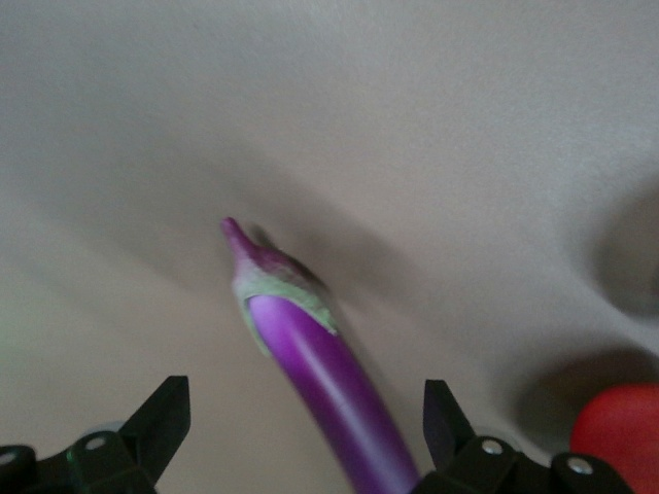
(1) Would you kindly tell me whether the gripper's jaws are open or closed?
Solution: The gripper's jaws are open, with a wide gap between them.
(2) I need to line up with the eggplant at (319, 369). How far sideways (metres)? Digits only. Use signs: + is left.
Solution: -0.004
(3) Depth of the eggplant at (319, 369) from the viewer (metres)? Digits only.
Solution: 0.204
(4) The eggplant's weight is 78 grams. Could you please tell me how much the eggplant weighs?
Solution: 78 grams.
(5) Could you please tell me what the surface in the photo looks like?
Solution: A plain, pale greyish surface.
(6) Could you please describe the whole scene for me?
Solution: A purple eggplant with a pale green and purple cap lies on a plain, light greyish surface, reaching down between two black gripper jaws. Part of a rounded red object shows at the lower right, and soft shadows fall across the surface.
